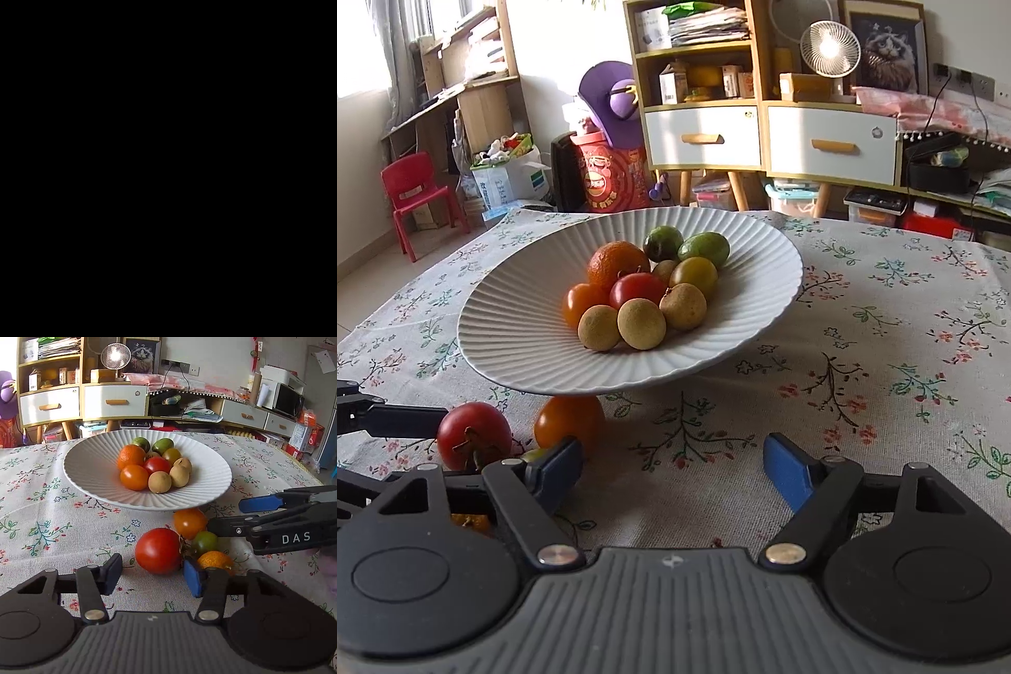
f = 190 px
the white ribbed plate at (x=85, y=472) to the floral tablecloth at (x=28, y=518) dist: 7.4 centimetres
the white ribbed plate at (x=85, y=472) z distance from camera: 17.6 centimetres
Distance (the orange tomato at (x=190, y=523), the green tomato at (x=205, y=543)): 2.0 centimetres
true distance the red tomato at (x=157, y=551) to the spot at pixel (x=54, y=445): 28.1 centimetres
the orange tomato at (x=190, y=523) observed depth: 15.0 centimetres
